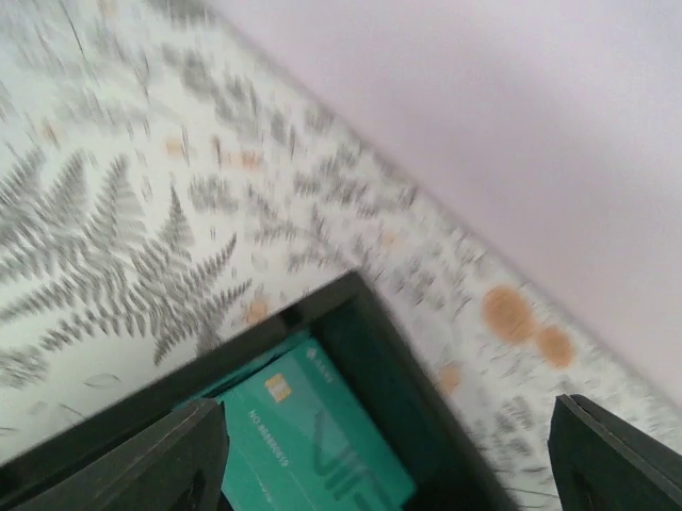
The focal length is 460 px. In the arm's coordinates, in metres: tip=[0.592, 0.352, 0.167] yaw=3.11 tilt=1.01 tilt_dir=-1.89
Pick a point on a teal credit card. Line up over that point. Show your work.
Teal credit card: at (313, 447)
Spot straight below the gripper: (279, 466)
Gap right in the image ≈ 0.014 m
Gap up in the image ≈ 0.008 m
Image right, in the arm's axes = (cos(yaw), sin(yaw)) = (cos(3.11), sin(3.11)) = (-1.000, 0.032)
Image up, in the arm's axes = (-sin(yaw), cos(yaw)) = (-0.032, -1.000)
Move = gap right × image right + gap up × image up = 0.014 × (-1.000, 0.032) + 0.008 × (-0.032, -1.000) = (-0.014, -0.008) m
Goal = tip + move = (0.592, 0.352) + (-0.014, -0.008) = (0.578, 0.344) m
Distance to move = √((-0.014)² + (-0.008)²) = 0.016 m
Lined up before the move (within 0.02 m)? 0.016 < 0.02, so yes
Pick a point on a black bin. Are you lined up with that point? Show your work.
Black bin: at (400, 373)
Spot straight below the gripper: (279, 466)
Gap right in the image ≈ 0.033 m
Gap up in the image ≈ 0.031 m
Image right, in the arm's axes = (cos(yaw), sin(yaw)) = (cos(3.11), sin(3.11)) = (-1.000, 0.032)
Image up, in the arm's axes = (-sin(yaw), cos(yaw)) = (-0.032, -1.000)
Move = gap right × image right + gap up × image up = 0.033 × (-1.000, 0.032) + 0.031 × (-0.032, -1.000) = (-0.034, -0.030) m
Goal = tip + move = (0.592, 0.352) + (-0.034, -0.030) = (0.558, 0.322) m
Distance to move = √((-0.034)² + (-0.030)²) = 0.045 m
Lined up (within 0.02 m)? 0.045 ≥ 0.02, so no
